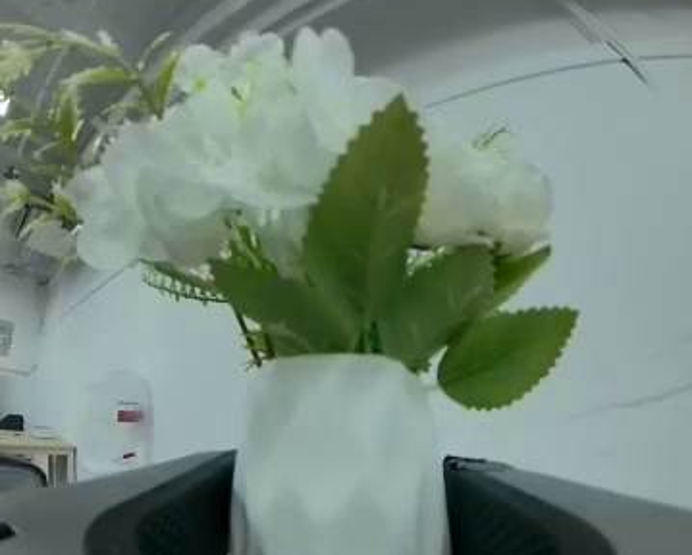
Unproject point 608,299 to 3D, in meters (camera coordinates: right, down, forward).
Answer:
(0.708, 0.041, 0.634)

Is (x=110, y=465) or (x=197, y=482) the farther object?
(x=110, y=465)

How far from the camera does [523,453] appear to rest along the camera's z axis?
595mm

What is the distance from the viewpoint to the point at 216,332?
4.250 feet

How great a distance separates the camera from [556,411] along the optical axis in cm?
59.9

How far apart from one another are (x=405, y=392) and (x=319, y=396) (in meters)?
0.021

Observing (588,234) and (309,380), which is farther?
(588,234)

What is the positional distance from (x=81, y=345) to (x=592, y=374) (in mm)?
3785

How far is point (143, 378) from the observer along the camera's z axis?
4.909ft

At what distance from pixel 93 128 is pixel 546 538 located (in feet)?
8.342

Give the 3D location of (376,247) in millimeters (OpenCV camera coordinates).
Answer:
(7, -6, 62)

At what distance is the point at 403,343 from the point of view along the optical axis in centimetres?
6.9

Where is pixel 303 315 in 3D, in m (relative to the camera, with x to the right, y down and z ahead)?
(-0.010, 0.009, 0.066)

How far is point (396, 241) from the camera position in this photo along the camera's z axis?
0.062 metres

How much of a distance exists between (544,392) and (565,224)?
19.45 inches

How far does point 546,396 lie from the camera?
0.626m

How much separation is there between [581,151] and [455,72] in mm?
707

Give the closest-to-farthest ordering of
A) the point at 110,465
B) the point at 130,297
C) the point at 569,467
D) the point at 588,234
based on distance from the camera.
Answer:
1. the point at 569,467
2. the point at 588,234
3. the point at 110,465
4. the point at 130,297

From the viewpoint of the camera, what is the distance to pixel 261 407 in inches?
2.66

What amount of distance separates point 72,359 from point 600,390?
4.105m

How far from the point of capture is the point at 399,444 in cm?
6.1

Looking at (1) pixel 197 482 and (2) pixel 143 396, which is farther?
(2) pixel 143 396

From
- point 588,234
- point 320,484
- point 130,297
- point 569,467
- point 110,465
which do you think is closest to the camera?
point 320,484
